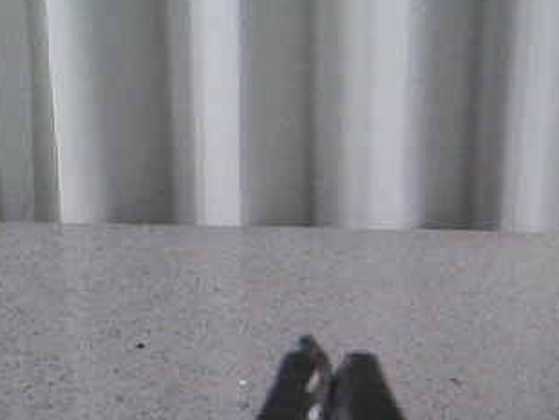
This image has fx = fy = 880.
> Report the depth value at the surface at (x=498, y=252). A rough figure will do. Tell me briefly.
The camera is 64 centimetres from the surface at (x=498, y=252).
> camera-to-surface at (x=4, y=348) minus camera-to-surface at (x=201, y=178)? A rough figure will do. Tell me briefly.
About -20 centimetres.
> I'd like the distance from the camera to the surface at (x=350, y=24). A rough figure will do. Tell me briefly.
That's 66 centimetres.
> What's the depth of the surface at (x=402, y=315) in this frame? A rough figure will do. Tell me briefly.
The surface at (x=402, y=315) sits about 54 centimetres away.
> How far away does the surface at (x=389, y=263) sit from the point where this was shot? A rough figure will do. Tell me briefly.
Its depth is about 63 centimetres.
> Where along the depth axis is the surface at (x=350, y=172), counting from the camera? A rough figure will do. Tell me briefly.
Around 70 centimetres.
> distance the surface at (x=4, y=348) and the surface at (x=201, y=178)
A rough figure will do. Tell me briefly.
About 24 centimetres, straight-line.
